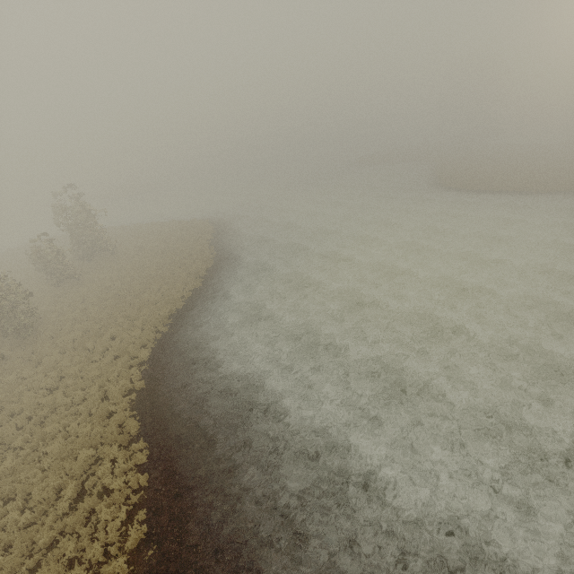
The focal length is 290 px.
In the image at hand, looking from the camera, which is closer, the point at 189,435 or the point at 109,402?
the point at 189,435

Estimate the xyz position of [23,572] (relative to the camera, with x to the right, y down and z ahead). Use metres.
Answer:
(-8.25, 8.96, 9.00)

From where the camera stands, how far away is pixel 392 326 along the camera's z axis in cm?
1772

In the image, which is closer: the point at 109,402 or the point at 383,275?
the point at 109,402

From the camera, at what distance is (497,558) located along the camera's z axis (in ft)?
27.2

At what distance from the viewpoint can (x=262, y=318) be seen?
1962 centimetres

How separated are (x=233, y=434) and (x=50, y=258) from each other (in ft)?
77.2

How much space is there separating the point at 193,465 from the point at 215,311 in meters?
10.9

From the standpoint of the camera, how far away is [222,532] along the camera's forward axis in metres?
9.46

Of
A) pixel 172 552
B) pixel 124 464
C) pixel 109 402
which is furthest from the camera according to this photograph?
pixel 109 402

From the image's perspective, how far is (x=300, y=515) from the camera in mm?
9672

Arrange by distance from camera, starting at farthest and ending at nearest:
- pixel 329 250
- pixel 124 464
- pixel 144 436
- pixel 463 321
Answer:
pixel 329 250 > pixel 463 321 > pixel 144 436 > pixel 124 464

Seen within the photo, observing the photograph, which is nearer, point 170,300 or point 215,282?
point 170,300

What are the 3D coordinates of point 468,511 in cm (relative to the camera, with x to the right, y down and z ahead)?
(590, 730, 932)

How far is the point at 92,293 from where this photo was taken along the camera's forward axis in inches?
979

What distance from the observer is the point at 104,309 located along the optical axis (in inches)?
872

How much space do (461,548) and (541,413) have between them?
22.4 ft
